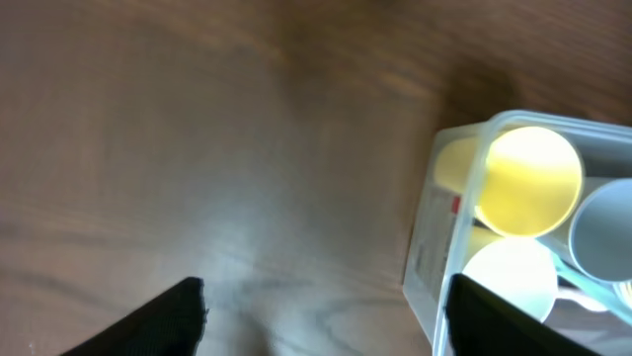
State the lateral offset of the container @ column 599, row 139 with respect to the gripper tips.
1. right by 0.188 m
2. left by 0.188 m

1. right by 0.188 m

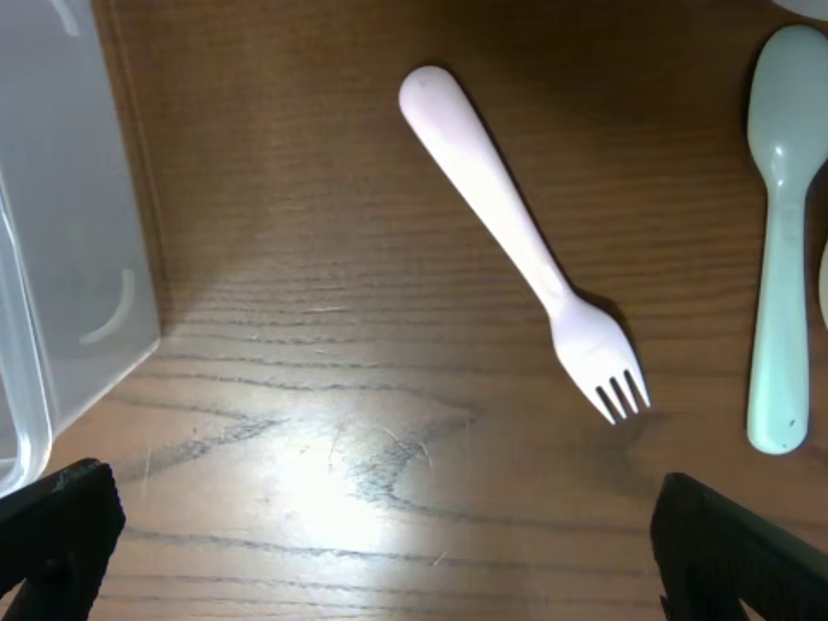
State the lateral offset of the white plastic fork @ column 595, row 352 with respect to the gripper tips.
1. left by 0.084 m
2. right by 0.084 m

2. right by 0.084 m

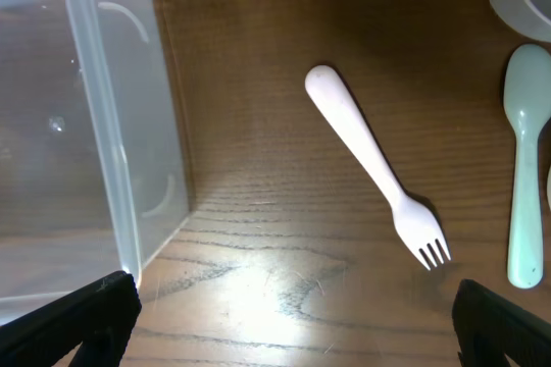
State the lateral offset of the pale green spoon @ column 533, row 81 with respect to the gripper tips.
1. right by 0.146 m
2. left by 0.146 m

1. right by 0.146 m

